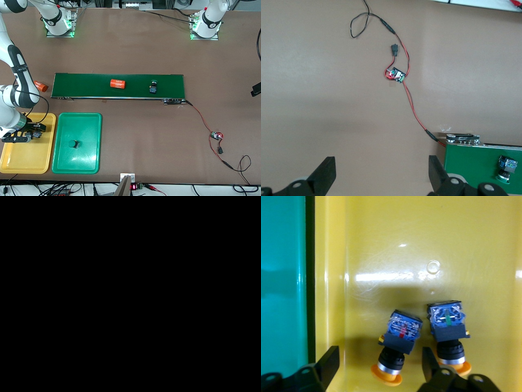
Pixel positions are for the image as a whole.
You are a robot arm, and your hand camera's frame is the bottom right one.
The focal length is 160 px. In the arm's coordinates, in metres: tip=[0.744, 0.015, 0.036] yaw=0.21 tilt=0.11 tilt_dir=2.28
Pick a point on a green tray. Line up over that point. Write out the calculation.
Green tray: at (281, 277)
Going straight down, the gripper lands at: (383, 347)
Offset right in the image ≈ -0.132 m
Offset up in the image ≈ 0.082 m
Image right, in the arm's axes = (cos(yaw), sin(yaw)) = (cos(0.21), sin(0.21)) = (0.978, 0.208)
Image up, in the arm's axes = (-sin(yaw), cos(yaw)) = (-0.208, 0.978)
Move = offset right · image right + offset up · image up = -0.132 · (0.978, 0.208) + 0.082 · (-0.208, 0.978) = (-0.146, 0.053) m
Goal = tip + move = (0.744, 0.015) + (-0.146, 0.053) = (0.598, 0.068) m
Length of the move = √((-0.146)² + 0.053²) = 0.155 m
Lined up before moving (within 0.02 m)? 0.155 ≥ 0.02, so no
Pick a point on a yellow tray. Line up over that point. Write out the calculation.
Yellow tray: at (424, 257)
Going straight down, the gripper lands at: (383, 347)
Offset right in the image ≈ 0.049 m
Offset up in the image ≈ 0.104 m
Image right, in the arm's axes = (cos(yaw), sin(yaw)) = (cos(0.21), sin(0.21)) = (0.978, 0.208)
Image up, in the arm's axes = (-sin(yaw), cos(yaw)) = (-0.208, 0.978)
Move = offset right · image right + offset up · image up = 0.049 · (0.978, 0.208) + 0.104 · (-0.208, 0.978) = (0.026, 0.112) m
Goal = tip + move = (0.744, 0.015) + (0.026, 0.112) = (0.770, 0.127) m
Length of the move = √(0.026² + 0.112²) = 0.115 m
Lined up before moving (within 0.02 m)? 0.115 ≥ 0.02, so no
